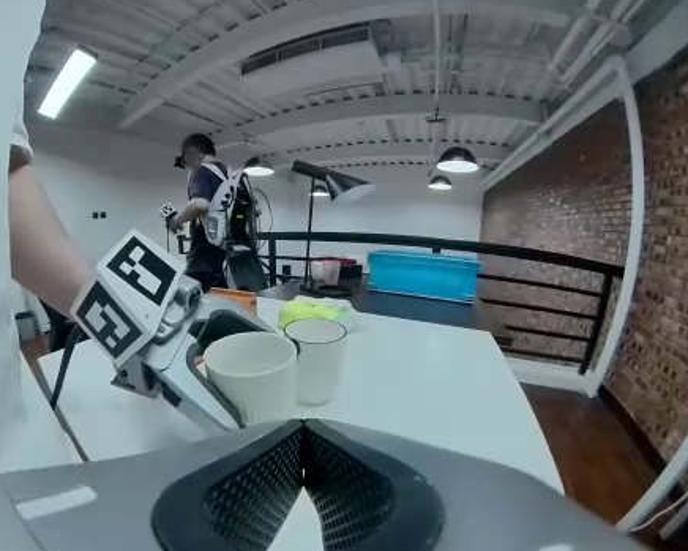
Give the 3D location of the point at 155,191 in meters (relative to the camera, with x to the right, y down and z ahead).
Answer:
(-3.075, -1.513, 3.190)

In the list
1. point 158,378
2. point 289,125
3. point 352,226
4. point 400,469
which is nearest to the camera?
point 400,469

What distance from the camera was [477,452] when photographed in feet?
0.686

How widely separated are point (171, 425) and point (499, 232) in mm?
5575

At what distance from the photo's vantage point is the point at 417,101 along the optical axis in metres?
3.010

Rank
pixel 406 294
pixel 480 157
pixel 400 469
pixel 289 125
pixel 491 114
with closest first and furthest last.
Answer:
pixel 400 469, pixel 406 294, pixel 491 114, pixel 289 125, pixel 480 157

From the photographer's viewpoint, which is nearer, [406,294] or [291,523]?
[291,523]

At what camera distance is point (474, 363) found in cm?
40.2

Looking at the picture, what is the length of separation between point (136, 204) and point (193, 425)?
429.9cm

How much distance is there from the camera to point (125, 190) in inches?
106.74

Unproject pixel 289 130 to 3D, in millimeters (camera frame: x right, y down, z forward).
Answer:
(-852, -2520, 3773)

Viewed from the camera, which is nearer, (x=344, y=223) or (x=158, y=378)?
(x=158, y=378)

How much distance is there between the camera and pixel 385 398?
11.82 inches

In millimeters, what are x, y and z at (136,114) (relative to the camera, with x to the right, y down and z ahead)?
(-2699, -2355, 2248)

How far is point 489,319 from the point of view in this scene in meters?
0.670

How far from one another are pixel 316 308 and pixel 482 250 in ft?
5.049

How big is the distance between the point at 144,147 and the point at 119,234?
1.543 m

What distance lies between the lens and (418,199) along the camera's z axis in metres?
5.562

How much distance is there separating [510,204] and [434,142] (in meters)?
1.796

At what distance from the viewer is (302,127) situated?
3.698m

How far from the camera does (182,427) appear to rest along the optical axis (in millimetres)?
198

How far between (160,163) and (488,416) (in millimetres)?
4917

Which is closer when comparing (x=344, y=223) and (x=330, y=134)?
(x=330, y=134)
